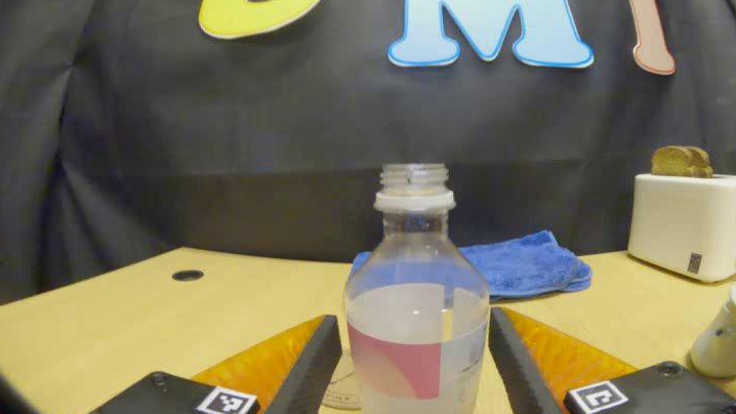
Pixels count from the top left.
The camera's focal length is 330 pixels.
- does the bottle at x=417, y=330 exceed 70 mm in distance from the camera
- Yes.
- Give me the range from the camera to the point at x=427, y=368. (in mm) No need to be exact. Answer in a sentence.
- Looking through the camera, the point at x=427, y=368 is about 118 mm away.
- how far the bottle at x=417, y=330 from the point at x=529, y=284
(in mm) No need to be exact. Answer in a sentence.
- Between the bottle at x=417, y=330 and the point at x=529, y=284, the distance is 351 mm.
